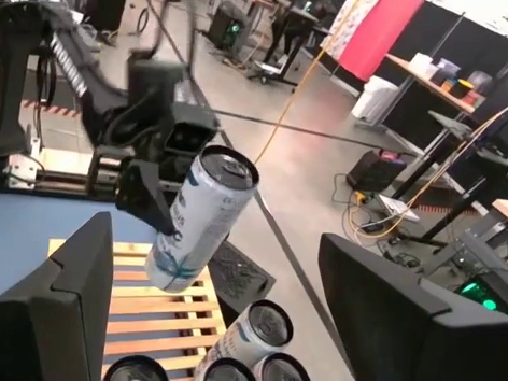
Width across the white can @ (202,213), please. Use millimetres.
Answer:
I'd put it at 58 millimetres.
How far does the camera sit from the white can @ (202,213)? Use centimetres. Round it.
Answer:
29 centimetres or so.
